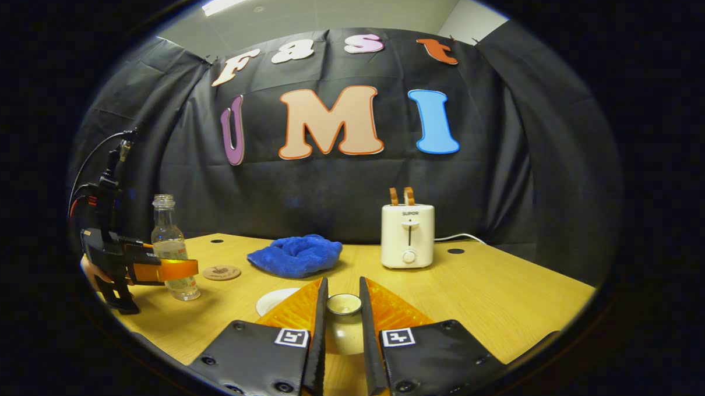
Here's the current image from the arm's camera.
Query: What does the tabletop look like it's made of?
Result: Light-colored wood
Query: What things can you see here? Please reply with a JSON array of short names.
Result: ["toaster", "bread slices", "blue cloth", "clear bottle", "round brown coaster", "white plate-like disc", "cup-like container", "table", "black curtain", "colorful letters", "gripper in the foreground", "second gripper on the left"]
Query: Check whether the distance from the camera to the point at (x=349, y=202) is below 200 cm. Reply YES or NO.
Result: YES
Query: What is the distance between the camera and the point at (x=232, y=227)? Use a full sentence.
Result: Measured from the camera, the point at (x=232, y=227) is 71.3 cm away.
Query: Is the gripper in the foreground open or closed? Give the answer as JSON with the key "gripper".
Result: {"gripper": "open"}
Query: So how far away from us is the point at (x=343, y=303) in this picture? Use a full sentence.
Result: From the lens, the point at (x=343, y=303) is about 10.9 cm away.
